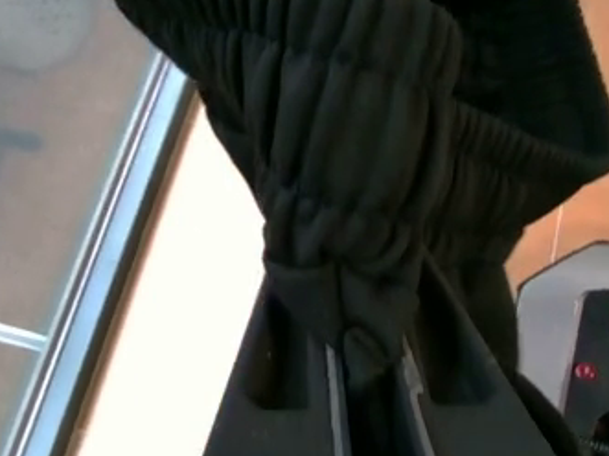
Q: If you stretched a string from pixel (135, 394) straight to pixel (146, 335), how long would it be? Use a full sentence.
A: Taking depth into account, pixel (135, 394) and pixel (146, 335) are 0.4 feet apart.
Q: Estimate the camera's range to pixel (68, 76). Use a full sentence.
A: Measured from the camera, pixel (68, 76) is 4.3 feet away.
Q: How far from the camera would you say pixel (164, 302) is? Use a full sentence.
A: Pixel (164, 302) has a depth from the camera of 4.6 feet.
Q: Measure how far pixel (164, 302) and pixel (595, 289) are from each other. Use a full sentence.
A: Pixel (595, 289) lies at a distance from pixel (164, 302) of about 3.0 feet.
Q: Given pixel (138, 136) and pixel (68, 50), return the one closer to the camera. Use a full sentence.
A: Between pixel (138, 136) and pixel (68, 50), the lens is nearest to pixel (68, 50).
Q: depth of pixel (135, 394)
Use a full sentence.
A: The distance between the lens and pixel (135, 394) is 4.3 feet.
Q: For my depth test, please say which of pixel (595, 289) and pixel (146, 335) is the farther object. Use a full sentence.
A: Between pixel (595, 289) and pixel (146, 335), the one lying at greater depth is pixel (146, 335).
